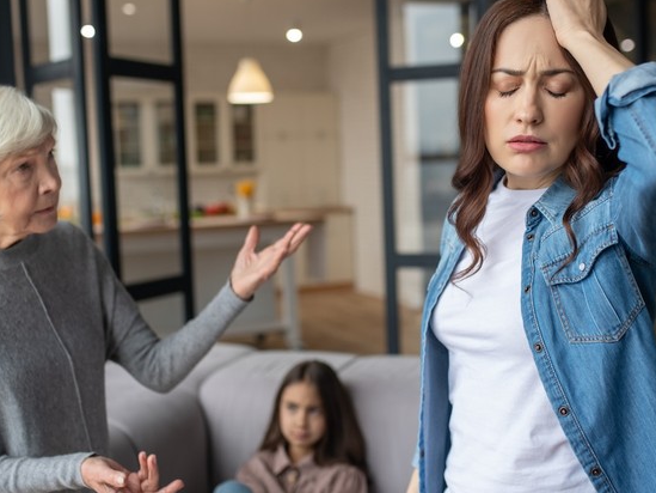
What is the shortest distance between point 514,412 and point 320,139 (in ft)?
28.6

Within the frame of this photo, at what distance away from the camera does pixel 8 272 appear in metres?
1.50

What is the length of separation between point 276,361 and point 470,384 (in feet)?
5.26

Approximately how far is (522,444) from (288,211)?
8.45m

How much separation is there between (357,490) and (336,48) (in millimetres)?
7847

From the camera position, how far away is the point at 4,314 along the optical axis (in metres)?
1.48

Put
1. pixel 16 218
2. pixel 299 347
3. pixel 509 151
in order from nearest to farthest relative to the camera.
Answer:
pixel 509 151 → pixel 16 218 → pixel 299 347

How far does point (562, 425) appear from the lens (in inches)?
42.3

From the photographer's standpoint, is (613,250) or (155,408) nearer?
(613,250)

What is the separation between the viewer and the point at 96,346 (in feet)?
5.30

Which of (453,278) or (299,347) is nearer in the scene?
(453,278)

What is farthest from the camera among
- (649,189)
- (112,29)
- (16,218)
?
(112,29)

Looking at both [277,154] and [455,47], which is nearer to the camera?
[455,47]

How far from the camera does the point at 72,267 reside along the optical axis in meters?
1.62

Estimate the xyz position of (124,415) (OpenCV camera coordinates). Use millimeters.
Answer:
(-519, 433, 2348)

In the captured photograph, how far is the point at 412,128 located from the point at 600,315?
2.59 metres

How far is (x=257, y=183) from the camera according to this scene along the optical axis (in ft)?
31.3

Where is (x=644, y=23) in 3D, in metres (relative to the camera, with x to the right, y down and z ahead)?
(1.48, -1.04, 4.21)

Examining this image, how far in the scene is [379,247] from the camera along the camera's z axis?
353 inches

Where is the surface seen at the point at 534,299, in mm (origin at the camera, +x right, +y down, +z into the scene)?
(250, 64, 1092)

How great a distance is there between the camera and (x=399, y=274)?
11.7 feet

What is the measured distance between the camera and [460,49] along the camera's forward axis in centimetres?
345

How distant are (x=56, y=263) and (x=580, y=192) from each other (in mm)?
924
